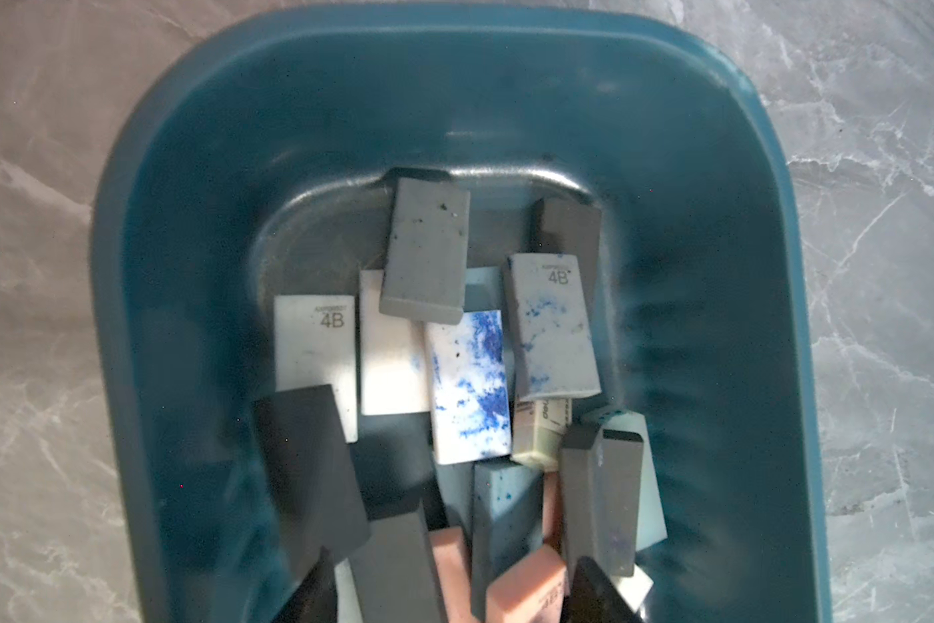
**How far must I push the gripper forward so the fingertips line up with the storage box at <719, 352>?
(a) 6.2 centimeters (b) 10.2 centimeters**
(a)

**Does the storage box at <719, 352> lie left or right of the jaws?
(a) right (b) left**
(a)

